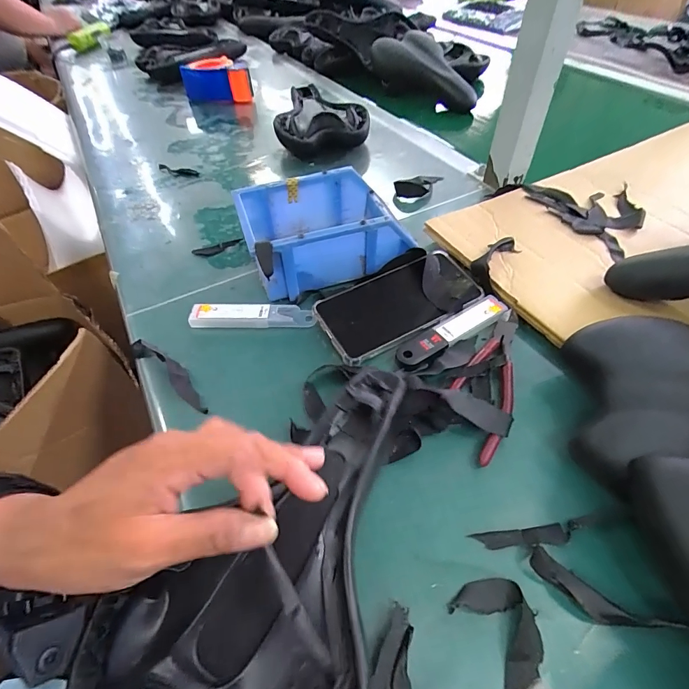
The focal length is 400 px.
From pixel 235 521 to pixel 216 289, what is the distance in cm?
30.9

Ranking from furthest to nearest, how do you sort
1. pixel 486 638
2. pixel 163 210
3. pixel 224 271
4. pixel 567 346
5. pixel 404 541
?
pixel 163 210 > pixel 224 271 > pixel 567 346 > pixel 404 541 > pixel 486 638

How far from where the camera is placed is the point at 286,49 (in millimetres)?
973

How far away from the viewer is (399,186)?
55.6 centimetres

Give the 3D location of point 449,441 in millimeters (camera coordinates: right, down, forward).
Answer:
(85, 78, 323)

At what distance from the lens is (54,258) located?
2.860ft

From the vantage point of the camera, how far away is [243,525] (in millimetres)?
192

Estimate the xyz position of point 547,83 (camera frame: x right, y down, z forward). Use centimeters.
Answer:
(23.4, -30.1, 46.1)

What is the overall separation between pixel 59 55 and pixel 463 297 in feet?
4.757

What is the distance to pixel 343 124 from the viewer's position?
625mm

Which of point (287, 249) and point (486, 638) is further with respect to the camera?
point (287, 249)

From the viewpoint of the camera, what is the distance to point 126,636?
208 millimetres

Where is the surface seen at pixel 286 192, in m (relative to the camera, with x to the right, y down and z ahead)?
(-0.066, -0.173, 0.454)

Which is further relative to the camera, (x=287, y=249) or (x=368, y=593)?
(x=287, y=249)

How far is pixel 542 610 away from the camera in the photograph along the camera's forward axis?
0.246 meters

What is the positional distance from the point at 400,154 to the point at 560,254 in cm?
32.6

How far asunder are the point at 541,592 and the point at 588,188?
49.0 cm

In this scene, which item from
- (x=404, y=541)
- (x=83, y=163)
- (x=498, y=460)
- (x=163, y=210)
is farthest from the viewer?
(x=83, y=163)

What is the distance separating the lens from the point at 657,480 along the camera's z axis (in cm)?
24.4

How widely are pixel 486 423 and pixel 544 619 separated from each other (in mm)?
128

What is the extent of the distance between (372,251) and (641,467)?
29.3 cm

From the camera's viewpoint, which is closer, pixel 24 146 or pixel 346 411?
pixel 346 411

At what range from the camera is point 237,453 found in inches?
7.69
